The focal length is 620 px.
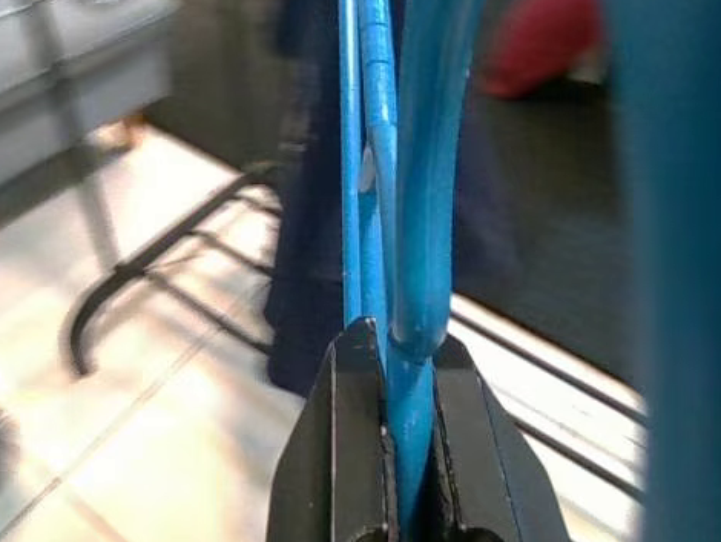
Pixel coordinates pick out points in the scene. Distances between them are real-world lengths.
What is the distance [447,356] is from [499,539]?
23 mm

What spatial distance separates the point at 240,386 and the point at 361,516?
2.900ft

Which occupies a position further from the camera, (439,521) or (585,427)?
(585,427)

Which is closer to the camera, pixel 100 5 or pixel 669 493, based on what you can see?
pixel 669 493

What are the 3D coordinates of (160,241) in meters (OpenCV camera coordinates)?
(-0.343, -0.050, 1.041)

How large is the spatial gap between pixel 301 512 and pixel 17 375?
968 mm

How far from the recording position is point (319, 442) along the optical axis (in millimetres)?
74

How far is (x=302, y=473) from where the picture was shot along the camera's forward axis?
0.232ft

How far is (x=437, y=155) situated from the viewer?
0.200 ft

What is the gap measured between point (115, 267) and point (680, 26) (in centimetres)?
103.1

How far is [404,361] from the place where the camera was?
0.245 ft

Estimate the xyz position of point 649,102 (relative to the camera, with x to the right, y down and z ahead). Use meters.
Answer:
(0.027, -0.016, 0.058)

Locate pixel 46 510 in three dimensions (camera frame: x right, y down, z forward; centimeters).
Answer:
(-40.1, 30.6, 77.8)

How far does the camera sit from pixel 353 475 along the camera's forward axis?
0.069m

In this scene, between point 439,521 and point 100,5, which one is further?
point 100,5

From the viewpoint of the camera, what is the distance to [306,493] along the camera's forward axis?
0.068m

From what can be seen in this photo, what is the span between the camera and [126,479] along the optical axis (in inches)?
32.01

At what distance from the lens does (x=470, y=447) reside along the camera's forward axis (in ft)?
0.237

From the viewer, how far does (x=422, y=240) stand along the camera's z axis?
0.066m
